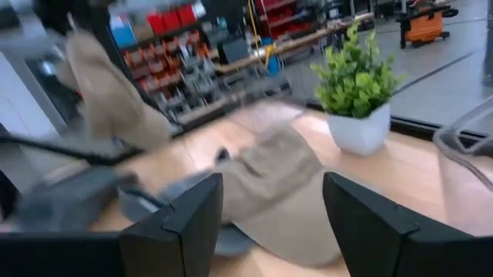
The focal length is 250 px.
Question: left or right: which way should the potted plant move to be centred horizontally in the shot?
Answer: left

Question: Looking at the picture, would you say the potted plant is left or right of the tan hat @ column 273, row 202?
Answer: right

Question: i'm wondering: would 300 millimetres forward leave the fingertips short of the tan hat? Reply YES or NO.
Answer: NO.

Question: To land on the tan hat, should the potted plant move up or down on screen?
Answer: down

